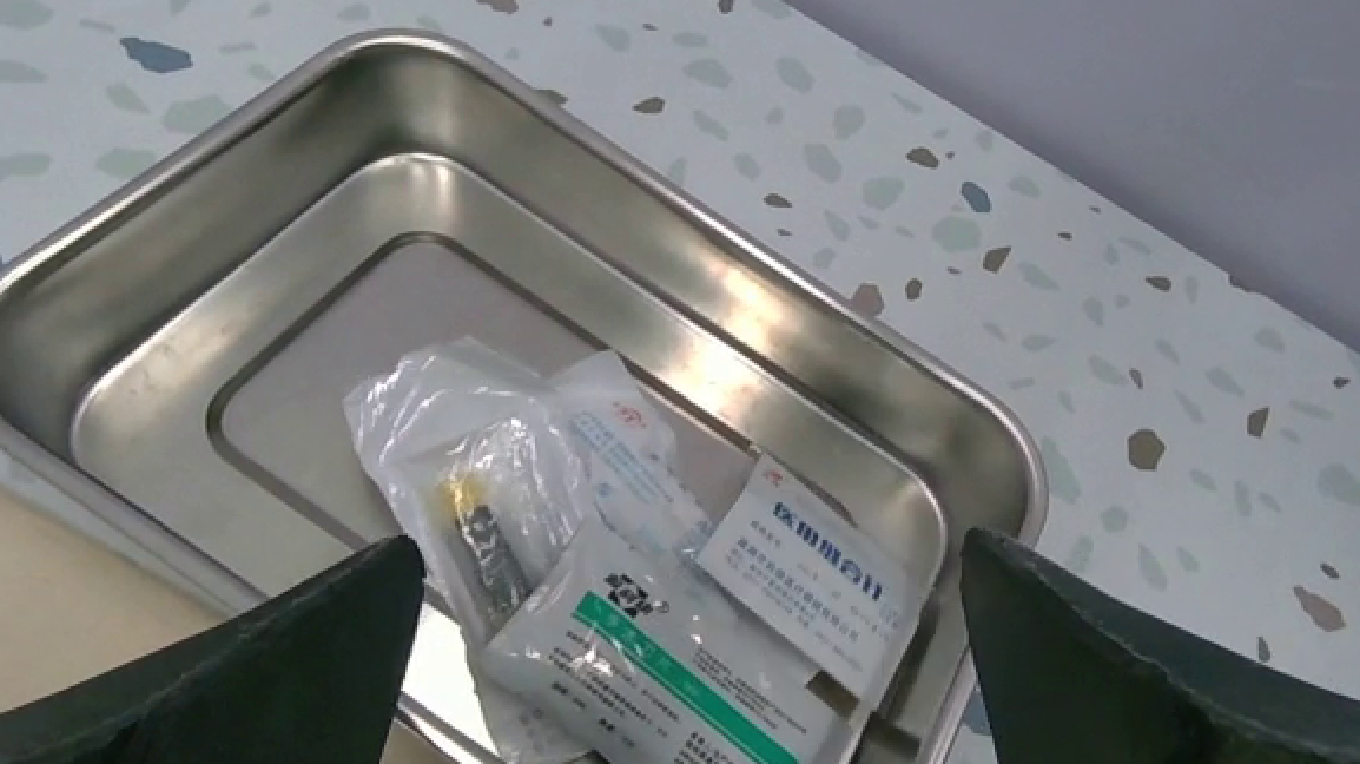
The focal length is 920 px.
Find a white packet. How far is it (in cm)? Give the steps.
Position in the image: (804, 562)
Opposite edges: (731, 507), (904, 649)
Size in the image = √((904 − 731)² + (649 − 507)²) = 224 px
True size ≈ 6.6 cm
Depth = focal length × true size / size in the image = 920 × 6.6 / 224 = 27.1 cm
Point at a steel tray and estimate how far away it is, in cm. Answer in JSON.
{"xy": [260, 133], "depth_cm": 24.4}
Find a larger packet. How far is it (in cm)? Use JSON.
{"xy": [684, 654], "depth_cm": 23.5}
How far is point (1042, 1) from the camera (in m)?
0.349
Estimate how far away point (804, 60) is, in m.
0.377
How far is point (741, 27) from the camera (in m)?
0.376
